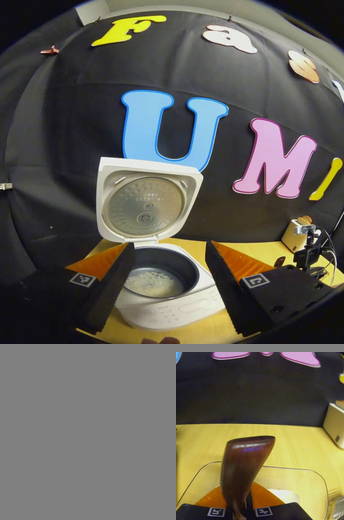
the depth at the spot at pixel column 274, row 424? 0.461 metres.
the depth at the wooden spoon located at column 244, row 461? 0.060 metres.
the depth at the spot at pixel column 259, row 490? 0.107 metres.
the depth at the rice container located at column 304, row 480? 0.227 metres.
